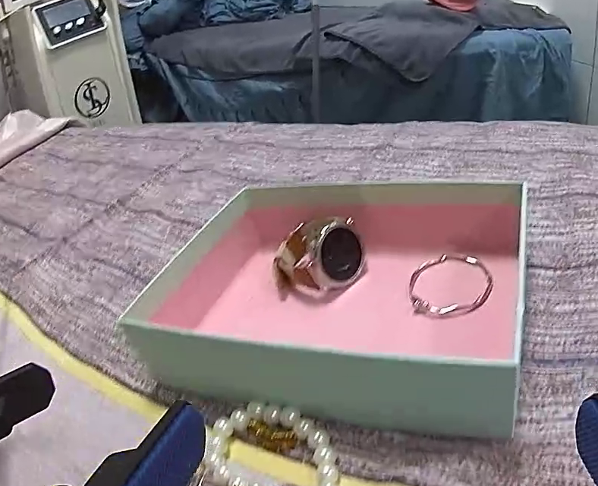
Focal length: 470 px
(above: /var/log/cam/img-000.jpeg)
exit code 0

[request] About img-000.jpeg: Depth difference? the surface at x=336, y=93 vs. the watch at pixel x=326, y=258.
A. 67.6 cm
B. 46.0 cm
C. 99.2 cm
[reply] A
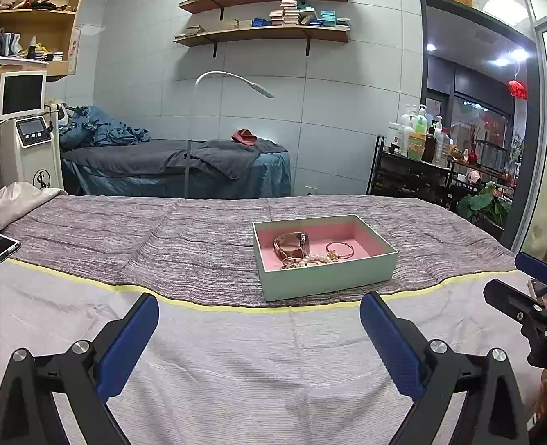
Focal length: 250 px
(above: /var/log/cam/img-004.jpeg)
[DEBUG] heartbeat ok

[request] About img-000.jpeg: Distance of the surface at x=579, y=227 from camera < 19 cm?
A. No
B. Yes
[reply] A
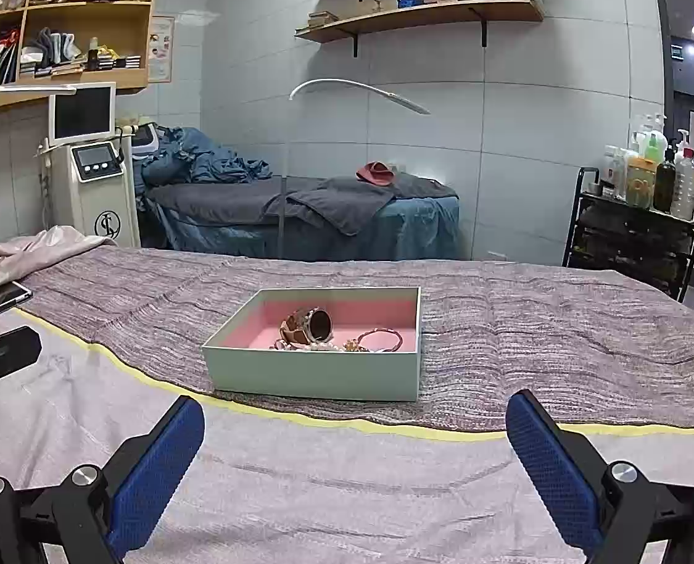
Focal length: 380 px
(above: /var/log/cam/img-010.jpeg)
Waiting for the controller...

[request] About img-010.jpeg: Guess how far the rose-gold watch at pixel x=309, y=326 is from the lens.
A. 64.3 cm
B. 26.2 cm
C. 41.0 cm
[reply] C
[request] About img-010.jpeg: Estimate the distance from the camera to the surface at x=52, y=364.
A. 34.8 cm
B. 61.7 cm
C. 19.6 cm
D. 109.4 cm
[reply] A
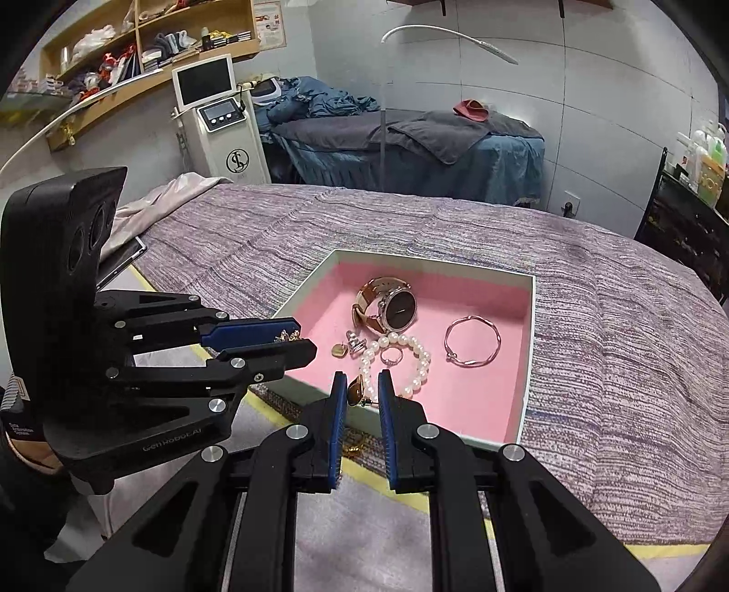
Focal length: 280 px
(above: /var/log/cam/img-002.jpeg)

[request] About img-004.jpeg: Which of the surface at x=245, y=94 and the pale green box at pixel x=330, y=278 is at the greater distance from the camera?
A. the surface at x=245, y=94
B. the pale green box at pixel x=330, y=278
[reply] A
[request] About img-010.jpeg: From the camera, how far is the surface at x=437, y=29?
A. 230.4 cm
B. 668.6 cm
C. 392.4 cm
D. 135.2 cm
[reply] D
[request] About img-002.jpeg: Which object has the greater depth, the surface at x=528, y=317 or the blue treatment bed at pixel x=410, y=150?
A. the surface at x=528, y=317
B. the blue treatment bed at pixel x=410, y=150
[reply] B
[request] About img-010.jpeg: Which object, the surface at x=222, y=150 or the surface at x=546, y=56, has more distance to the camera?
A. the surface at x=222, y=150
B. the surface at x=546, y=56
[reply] A
